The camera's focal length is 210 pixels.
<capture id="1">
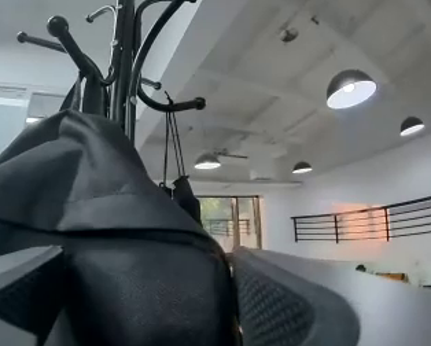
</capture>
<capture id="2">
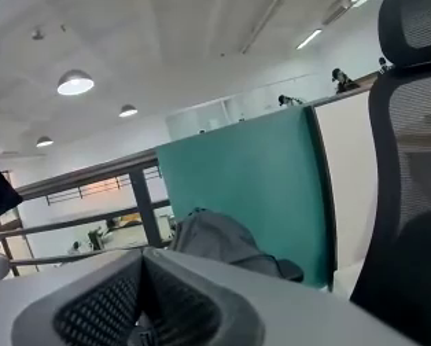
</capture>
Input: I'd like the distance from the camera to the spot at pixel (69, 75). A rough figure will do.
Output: ~1936 mm
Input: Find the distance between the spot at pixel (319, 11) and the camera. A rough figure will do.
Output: ~4290 mm
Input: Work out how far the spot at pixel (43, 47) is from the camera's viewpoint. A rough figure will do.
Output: ~2233 mm
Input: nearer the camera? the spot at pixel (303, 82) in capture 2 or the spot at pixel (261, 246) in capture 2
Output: The spot at pixel (261, 246) in capture 2
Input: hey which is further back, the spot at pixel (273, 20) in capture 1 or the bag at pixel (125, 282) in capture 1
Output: The spot at pixel (273, 20) in capture 1
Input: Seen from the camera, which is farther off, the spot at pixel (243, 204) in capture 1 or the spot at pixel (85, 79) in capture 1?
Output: The spot at pixel (243, 204) in capture 1
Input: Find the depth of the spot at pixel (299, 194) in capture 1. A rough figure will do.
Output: ~6565 mm
